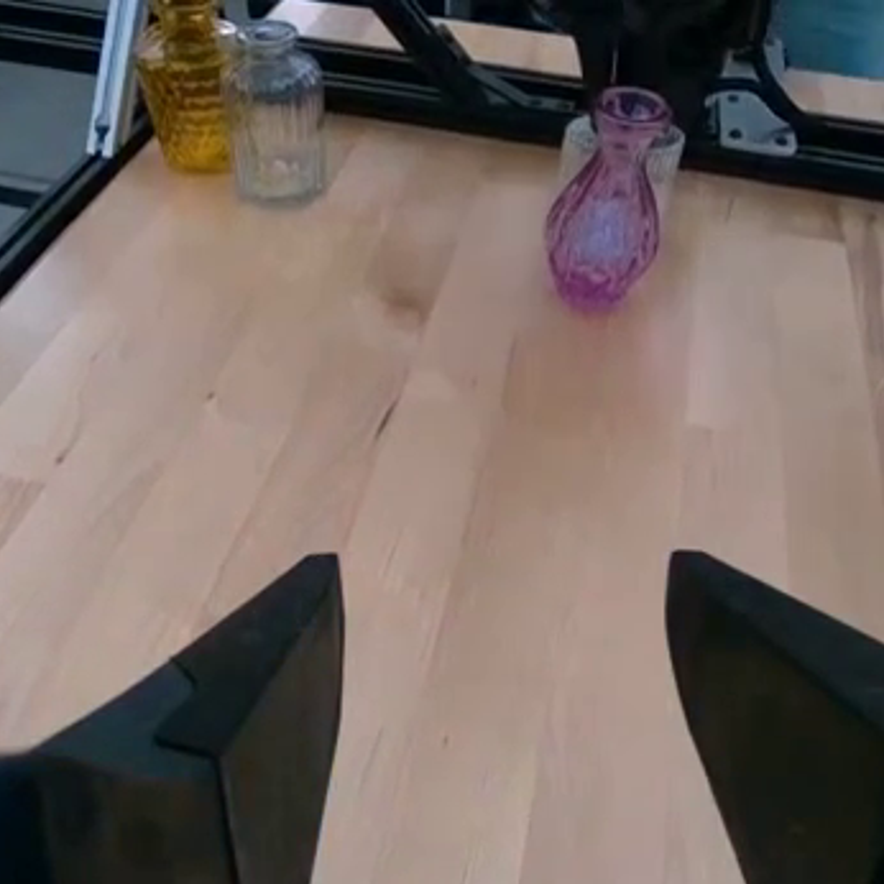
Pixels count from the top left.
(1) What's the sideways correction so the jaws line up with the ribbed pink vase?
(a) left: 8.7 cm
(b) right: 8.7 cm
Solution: (b) right: 8.7 cm
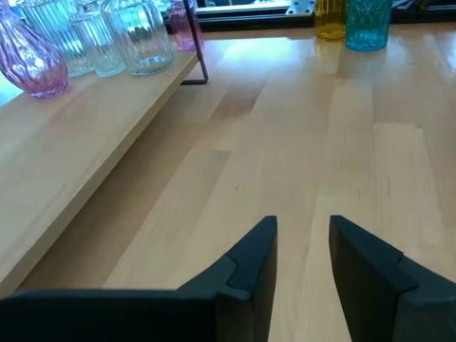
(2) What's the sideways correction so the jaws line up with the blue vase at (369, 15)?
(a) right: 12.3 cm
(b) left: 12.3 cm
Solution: (a) right: 12.3 cm
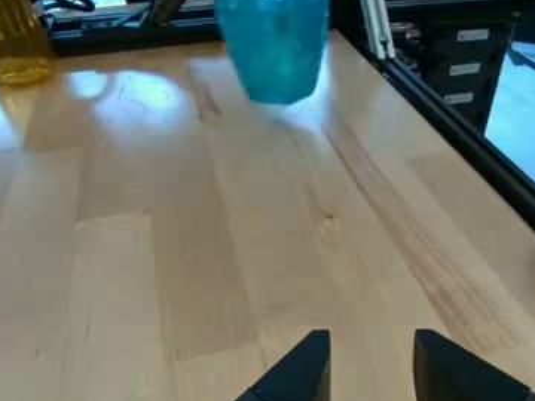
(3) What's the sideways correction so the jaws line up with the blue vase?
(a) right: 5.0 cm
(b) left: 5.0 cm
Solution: (b) left: 5.0 cm
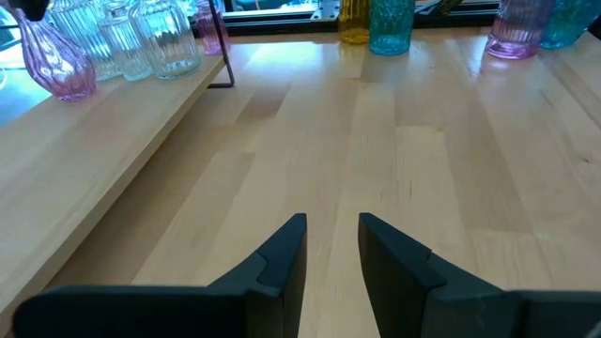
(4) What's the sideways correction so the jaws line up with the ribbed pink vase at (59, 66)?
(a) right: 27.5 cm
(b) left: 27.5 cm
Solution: (b) left: 27.5 cm
